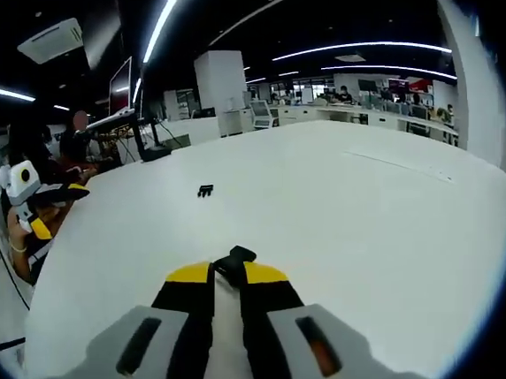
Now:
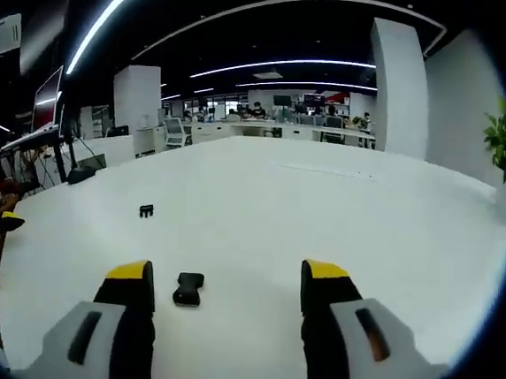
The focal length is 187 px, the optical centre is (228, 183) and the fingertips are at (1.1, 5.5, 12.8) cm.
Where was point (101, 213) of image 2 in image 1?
[164, 190]
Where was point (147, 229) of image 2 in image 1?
[204, 208]
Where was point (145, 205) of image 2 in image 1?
[205, 185]
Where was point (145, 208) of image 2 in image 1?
[205, 187]
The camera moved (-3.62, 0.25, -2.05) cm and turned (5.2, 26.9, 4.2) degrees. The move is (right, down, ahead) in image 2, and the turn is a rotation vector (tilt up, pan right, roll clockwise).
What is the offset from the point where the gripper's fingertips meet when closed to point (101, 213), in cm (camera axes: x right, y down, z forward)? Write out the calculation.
Same point in image 1: (164, 190)
Lens distortion: too large to triangulate
Depth by eye ~ 24.1 cm
Right of the camera ~ -20.0 cm
Down from the camera ~ 4.6 cm
From the fingertips = (right, down, depth) - fingertips = (-20.0, 4.6, 24.1) - (1.1, 5.5, 12.8) = (-21.1, -0.9, 11.3) cm
Would closing now pinch that exact spot? no
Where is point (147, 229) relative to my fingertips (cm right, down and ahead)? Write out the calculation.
Same point in image 1: (204, 208)
Lens distortion: too large to triangulate
Depth by eye ~ 20.8 cm
Right of the camera ~ -9.9 cm
Down from the camera ~ 5.5 cm
From the fingertips = (right, down, depth) - fingertips = (-9.9, 5.5, 20.8) - (1.1, 5.5, 12.8) = (-11.0, 0.0, 8.0) cm
Would closing now pinch that exact spot? no
